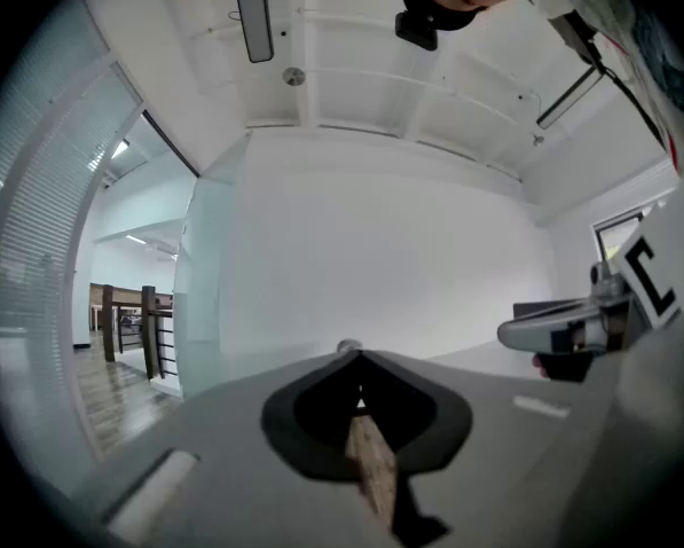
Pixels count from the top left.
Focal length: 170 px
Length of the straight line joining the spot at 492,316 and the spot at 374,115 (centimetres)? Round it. 284 centimetres
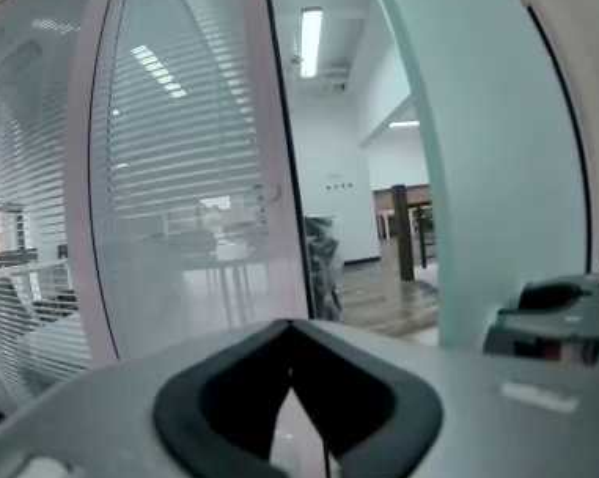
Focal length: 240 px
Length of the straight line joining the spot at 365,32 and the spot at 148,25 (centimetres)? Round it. 302 centimetres
